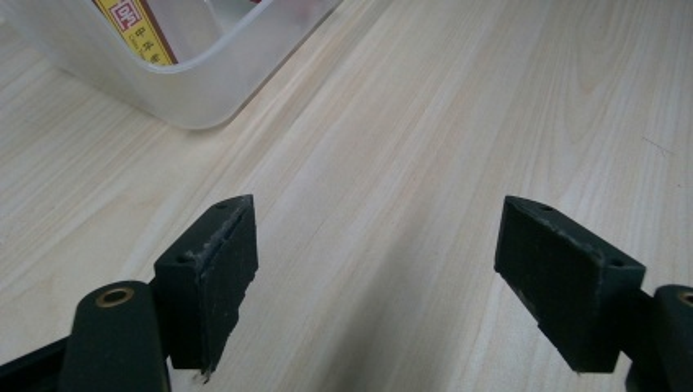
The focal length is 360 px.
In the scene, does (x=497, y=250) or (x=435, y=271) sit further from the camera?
(x=435, y=271)

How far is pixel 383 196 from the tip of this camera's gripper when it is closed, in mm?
60

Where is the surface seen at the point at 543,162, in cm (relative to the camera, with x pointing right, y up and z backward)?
(10.3, 1.7, -18.3)

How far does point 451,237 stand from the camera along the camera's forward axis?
0.162 meters

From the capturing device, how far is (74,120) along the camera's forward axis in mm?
191

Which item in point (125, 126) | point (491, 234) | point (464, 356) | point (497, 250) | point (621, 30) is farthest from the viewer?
point (621, 30)

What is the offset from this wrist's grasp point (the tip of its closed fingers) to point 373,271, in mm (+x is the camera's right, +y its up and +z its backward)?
(2, -27, -42)

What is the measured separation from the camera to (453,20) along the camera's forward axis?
236 mm

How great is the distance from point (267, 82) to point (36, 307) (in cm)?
15.2

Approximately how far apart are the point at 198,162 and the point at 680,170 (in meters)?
0.248

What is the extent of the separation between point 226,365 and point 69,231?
0.321ft

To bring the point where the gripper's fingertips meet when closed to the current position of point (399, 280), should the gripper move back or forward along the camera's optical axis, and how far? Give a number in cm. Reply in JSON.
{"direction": "forward", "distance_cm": 4.0}

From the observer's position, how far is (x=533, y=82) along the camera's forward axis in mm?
210

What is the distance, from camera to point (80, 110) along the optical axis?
0.195 metres

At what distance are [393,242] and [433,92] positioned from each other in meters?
0.097

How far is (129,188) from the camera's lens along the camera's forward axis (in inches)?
6.77

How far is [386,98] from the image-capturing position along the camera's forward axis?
202 millimetres

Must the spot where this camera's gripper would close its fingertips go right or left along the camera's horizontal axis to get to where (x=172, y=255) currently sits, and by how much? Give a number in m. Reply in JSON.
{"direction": "left", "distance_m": 0.044}

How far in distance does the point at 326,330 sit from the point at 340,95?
12.7 centimetres

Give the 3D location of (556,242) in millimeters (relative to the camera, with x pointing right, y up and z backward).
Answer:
(46, -10, -76)

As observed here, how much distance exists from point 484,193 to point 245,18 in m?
0.138

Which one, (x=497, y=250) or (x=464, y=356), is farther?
(x=464, y=356)

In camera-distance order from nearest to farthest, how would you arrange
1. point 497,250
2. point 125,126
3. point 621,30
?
point 497,250 → point 125,126 → point 621,30

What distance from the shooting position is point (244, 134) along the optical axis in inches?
7.42

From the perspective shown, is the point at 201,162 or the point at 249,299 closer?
the point at 249,299

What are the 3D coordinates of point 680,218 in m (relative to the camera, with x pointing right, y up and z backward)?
(0.161, -0.011, -0.168)

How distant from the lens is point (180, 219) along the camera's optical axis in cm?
16.5
